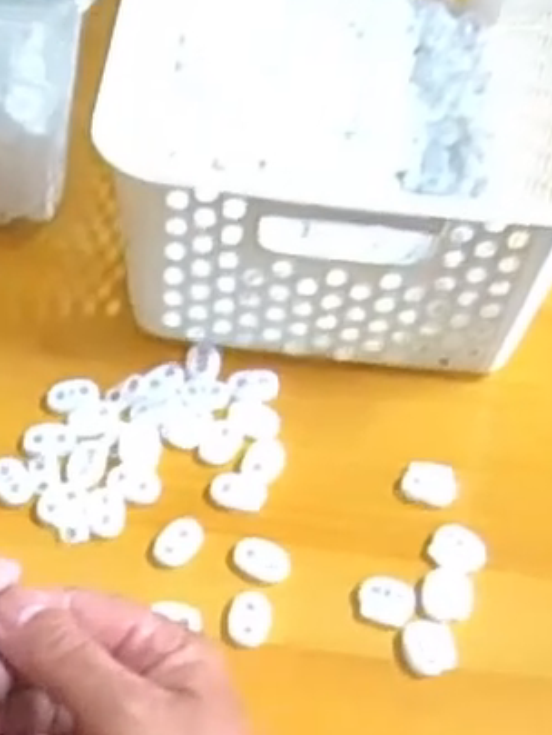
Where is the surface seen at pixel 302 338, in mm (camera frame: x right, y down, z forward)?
(11, -12, 548)

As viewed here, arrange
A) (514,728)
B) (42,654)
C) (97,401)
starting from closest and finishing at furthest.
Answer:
(42,654) → (514,728) → (97,401)

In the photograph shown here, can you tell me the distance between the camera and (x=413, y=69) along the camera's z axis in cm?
68.2

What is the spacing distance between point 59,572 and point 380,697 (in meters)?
0.137

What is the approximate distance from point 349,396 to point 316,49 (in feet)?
0.745

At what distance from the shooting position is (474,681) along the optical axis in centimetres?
46.5

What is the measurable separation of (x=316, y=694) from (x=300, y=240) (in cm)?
22.6

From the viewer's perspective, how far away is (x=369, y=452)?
53.9 centimetres

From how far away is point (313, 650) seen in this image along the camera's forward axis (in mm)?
472

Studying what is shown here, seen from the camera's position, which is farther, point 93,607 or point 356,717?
point 356,717

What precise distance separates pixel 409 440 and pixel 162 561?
0.424 ft

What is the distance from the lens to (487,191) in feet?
2.044

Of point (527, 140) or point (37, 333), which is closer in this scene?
point (37, 333)

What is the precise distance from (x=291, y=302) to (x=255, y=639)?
0.146 m

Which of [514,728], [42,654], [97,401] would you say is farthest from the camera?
[97,401]

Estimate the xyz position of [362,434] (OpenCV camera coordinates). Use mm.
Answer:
(38, 30, 545)

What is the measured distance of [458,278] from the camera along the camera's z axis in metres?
0.514

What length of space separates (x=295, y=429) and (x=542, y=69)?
26.9 centimetres

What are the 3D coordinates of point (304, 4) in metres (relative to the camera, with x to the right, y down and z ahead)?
(0.015, -0.201, 0.715)

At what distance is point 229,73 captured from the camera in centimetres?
66.7

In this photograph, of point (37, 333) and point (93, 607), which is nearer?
point (93, 607)

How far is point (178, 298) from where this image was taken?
536 millimetres

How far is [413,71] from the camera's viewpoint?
0.682 metres
